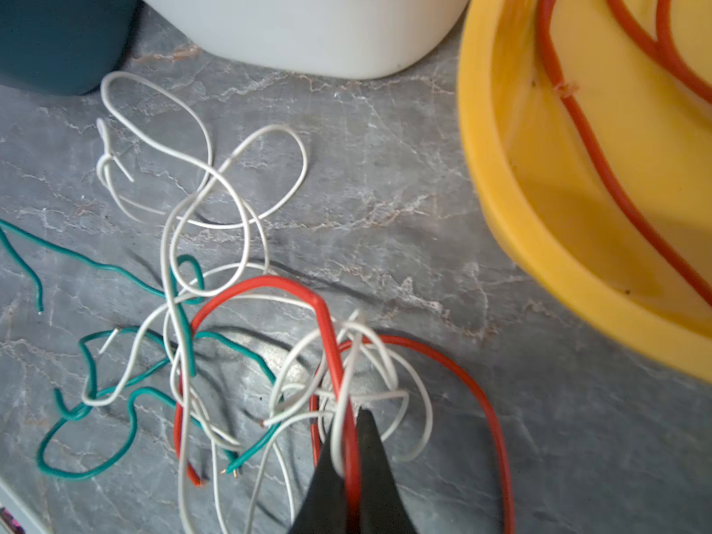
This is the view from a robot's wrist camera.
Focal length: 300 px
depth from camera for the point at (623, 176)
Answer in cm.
approximately 10.1 cm
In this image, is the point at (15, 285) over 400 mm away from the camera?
no
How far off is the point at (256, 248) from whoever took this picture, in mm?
approximately 141 mm
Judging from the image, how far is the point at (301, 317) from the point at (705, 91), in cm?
approximately 15.5 cm
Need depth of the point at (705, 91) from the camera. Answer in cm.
approximately 9.1 cm
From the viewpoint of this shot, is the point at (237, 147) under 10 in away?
yes
